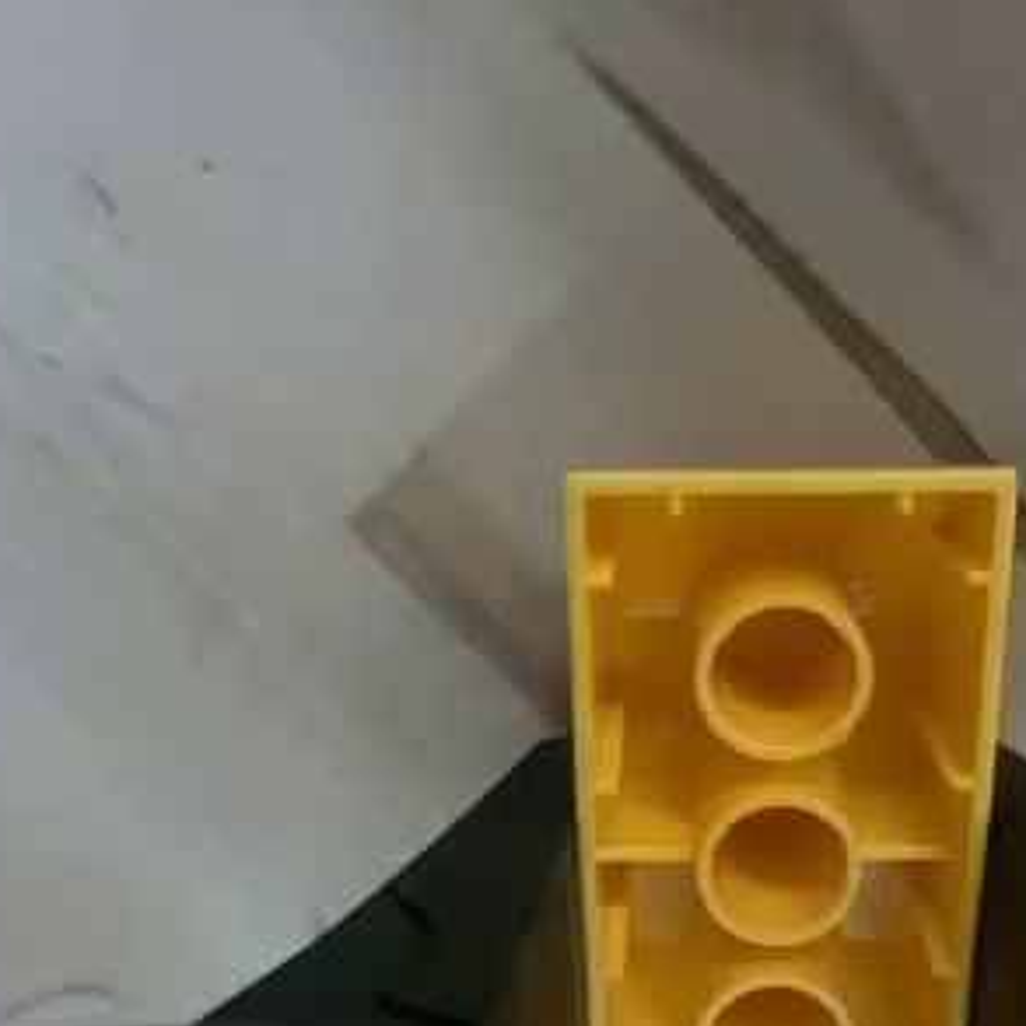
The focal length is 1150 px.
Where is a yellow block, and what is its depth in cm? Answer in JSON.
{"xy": [786, 593], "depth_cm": 8.2}
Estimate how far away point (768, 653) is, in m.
0.09
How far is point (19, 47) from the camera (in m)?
0.10
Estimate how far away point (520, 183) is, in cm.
9.7
